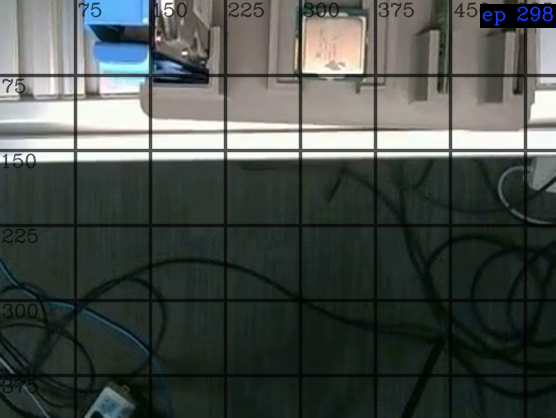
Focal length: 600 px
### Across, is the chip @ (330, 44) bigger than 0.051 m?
No

